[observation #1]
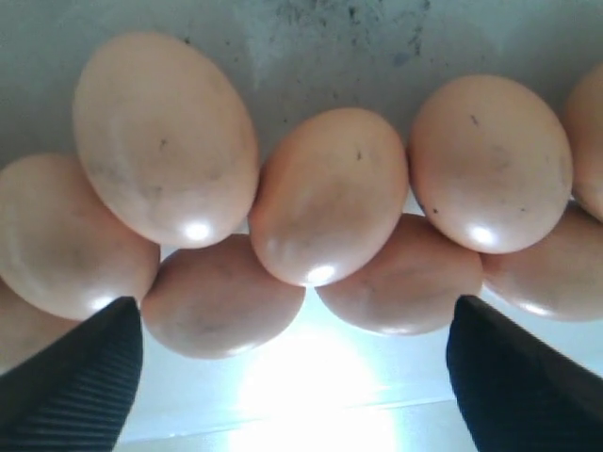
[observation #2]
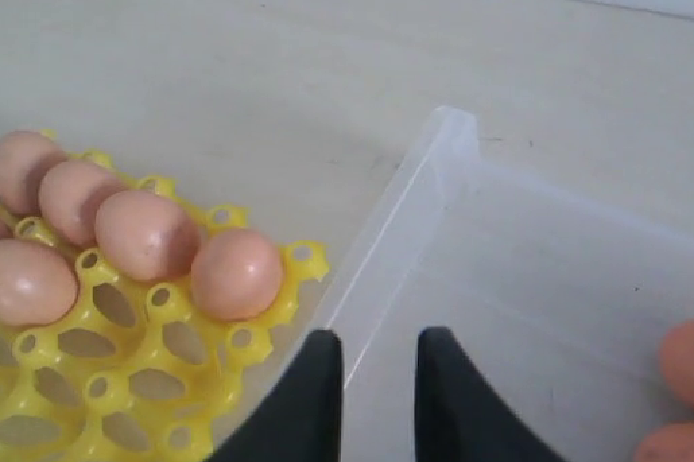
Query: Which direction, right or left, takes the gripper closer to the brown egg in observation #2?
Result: left
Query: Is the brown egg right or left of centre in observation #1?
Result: left
